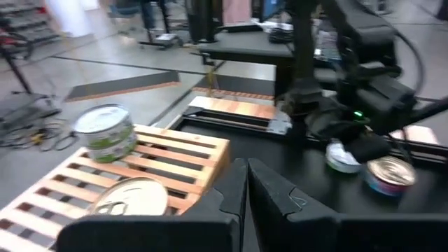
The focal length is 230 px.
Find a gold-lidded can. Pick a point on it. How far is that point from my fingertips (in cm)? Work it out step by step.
Where the fingertips would meet: at (247, 167), depth ~ 11.0 cm
Gold-lidded can: at (136, 197), depth ~ 25.8 cm
Forward = object depth - fingertip depth = 25.8 - 11.0 = 14.8 cm
Right of the fingertips ~ -11.3 cm
Down from the fingertips ~ 6.0 cm
Total distance = sqrt(forward**2 + right**2 + down**2) = sqrt(14.8**2 + (-11.3)**2 + 6.0**2) = 19.6 cm
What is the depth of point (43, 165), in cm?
185.2
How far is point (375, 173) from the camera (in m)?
0.468
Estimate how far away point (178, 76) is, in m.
3.110
